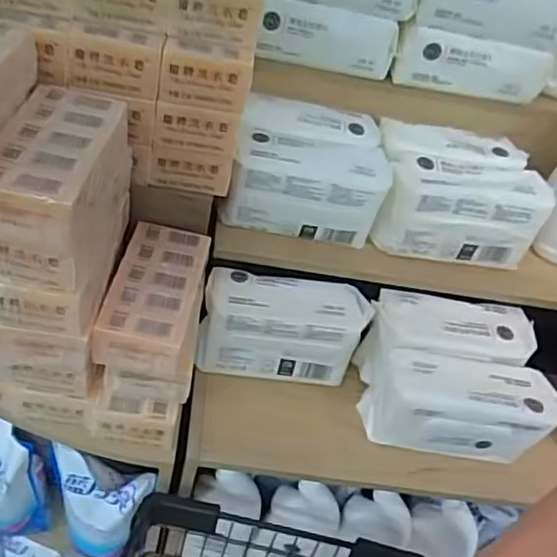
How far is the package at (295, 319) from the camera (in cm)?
74.9
